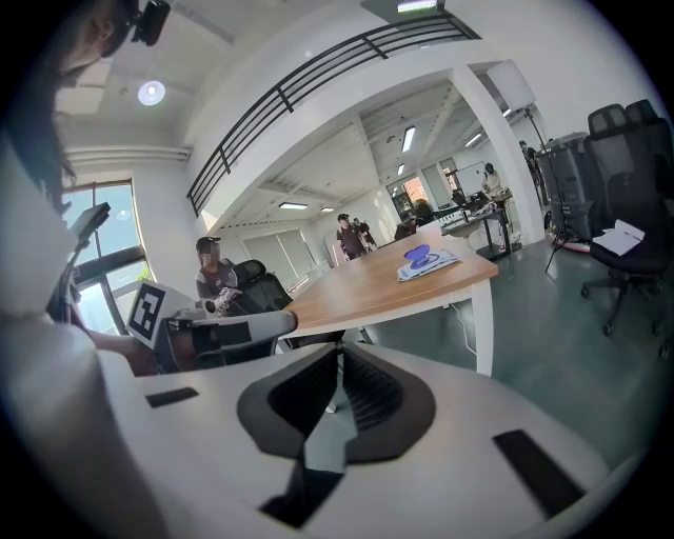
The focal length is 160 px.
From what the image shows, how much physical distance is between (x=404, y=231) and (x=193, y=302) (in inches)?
240.58

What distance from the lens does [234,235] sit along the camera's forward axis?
13.335ft

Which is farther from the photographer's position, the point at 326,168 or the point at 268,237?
the point at 268,237

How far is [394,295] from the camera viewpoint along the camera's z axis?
0.499 meters

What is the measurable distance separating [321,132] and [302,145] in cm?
32.3

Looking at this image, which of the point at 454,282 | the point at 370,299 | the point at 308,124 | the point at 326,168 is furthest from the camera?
the point at 326,168

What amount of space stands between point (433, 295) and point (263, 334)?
1.469ft

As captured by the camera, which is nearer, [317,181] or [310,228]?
[317,181]

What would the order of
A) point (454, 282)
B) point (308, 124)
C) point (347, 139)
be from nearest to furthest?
point (454, 282) → point (308, 124) → point (347, 139)

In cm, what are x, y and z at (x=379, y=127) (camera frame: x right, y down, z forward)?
(79.8, -266.3, 245.5)

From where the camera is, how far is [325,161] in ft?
10.062

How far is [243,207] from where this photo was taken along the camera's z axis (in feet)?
10.882

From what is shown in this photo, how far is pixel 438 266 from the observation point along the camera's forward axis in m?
0.495

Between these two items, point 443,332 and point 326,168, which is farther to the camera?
point 326,168

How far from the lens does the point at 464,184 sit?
3883 millimetres

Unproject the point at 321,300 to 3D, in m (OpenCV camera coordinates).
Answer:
(-0.086, 0.183, 0.815)

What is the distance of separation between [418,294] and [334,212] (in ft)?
20.838

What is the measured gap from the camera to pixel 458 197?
4643 mm

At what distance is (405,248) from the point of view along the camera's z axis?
38.15 inches

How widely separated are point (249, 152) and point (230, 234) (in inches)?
100.51

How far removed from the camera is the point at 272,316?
5.72 inches

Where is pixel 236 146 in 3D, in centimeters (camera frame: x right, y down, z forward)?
(-182.8, -213.5, 217.0)

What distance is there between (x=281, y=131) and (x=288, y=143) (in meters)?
0.236
